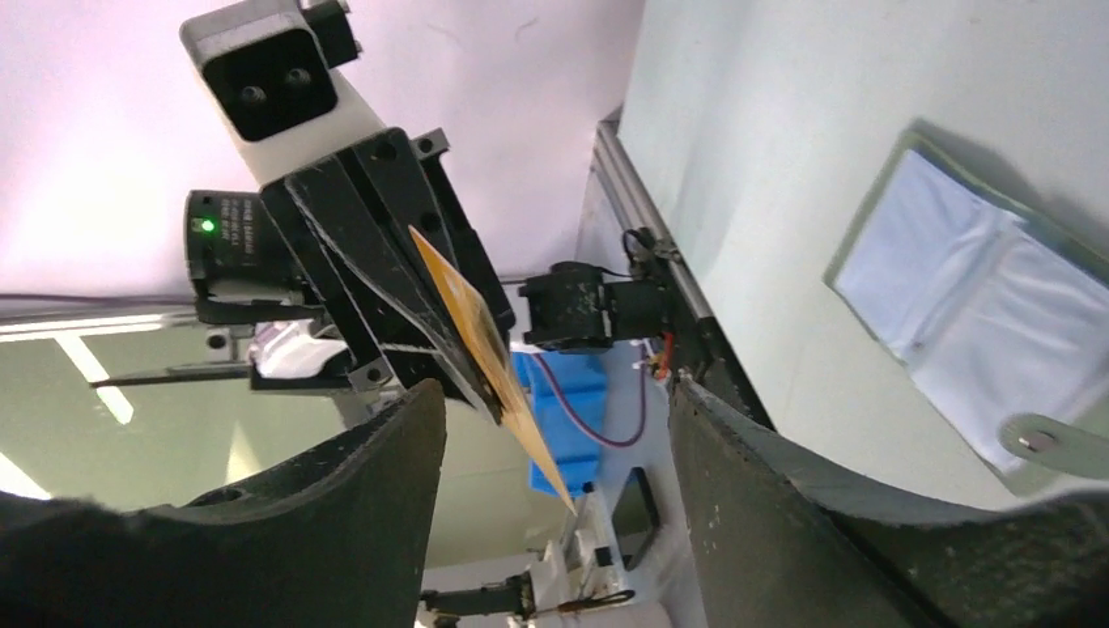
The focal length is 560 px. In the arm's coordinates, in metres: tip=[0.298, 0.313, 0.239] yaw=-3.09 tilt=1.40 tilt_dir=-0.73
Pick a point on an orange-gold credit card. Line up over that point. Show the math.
Orange-gold credit card: pixel (467, 308)
Going straight down, the gripper lands: right of the picture
Error right in the picture ≈ -0.040 m
Error up in the picture ≈ 0.015 m
Picture right, in the arm's axes = (cos(yaw), sin(yaw)) = (cos(-3.09), sin(-3.09)) = (-0.999, -0.052)
Picture up, in the arm's axes = (-sin(yaw), cos(yaw)) = (0.052, -0.999)
Move = error right * picture right + error up * picture up = -0.040 * (-0.999, -0.052) + 0.015 * (0.052, -0.999) = (0.041, -0.013) m
Goal = tip + move = (0.298, 0.313) + (0.041, -0.013) = (0.339, 0.300) m
Distance to move = sqrt(0.041^2 + (-0.013)^2) = 0.043 m
Lined up before moving (within 0.02 m)? 0.043 >= 0.02, so no
